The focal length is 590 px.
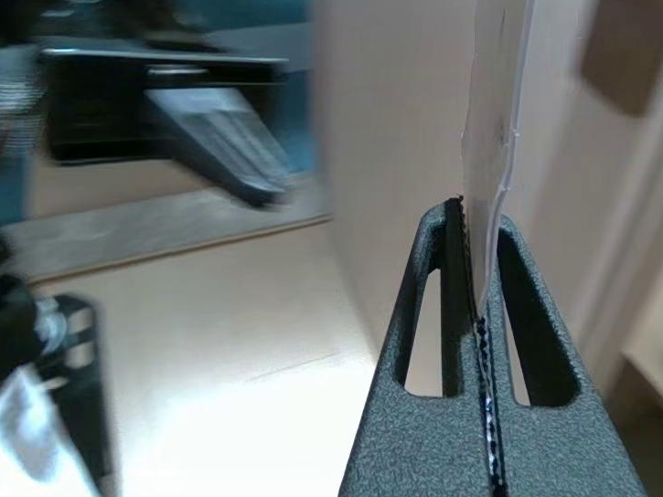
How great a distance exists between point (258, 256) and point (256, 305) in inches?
6.74

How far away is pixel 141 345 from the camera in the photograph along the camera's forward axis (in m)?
1.358

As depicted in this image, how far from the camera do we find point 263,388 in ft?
4.081

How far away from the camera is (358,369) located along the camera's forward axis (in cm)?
126.1

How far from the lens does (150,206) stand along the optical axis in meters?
1.713

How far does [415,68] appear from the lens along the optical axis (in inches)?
30.67

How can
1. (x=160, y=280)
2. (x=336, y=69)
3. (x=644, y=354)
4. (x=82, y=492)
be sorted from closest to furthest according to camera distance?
(x=82, y=492)
(x=644, y=354)
(x=336, y=69)
(x=160, y=280)

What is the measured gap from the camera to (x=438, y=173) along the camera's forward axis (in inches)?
30.60

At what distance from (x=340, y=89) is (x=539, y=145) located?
0.712 metres

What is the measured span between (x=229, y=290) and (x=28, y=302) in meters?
0.853

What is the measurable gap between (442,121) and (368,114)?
29.6cm

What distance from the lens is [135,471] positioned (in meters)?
1.135

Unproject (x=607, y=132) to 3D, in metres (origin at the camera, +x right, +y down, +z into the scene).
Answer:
(0.206, -0.087, 0.418)

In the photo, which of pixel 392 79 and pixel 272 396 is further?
pixel 272 396

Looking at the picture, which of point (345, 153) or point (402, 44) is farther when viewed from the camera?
point (345, 153)

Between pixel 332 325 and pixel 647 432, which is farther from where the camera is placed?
pixel 332 325

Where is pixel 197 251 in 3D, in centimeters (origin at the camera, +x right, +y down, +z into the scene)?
(-33.9, 1.1, 158.1)

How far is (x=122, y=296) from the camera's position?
1477 mm

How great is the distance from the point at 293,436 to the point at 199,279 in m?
0.513

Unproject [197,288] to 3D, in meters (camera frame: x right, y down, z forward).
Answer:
(-0.319, 0.098, 1.475)

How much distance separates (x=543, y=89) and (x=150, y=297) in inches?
46.38

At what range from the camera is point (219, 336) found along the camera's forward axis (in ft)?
4.467

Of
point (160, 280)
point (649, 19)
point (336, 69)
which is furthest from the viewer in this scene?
point (160, 280)
